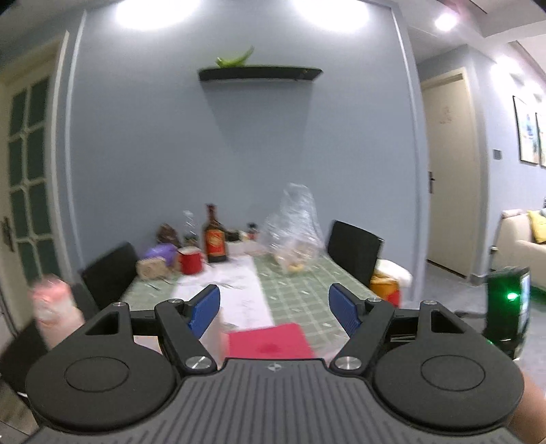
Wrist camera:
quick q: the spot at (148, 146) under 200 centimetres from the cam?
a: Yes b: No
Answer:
a
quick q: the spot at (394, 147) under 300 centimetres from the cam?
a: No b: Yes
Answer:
b
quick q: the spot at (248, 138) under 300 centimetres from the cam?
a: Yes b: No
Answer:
a
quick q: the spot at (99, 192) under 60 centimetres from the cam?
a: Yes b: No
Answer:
b
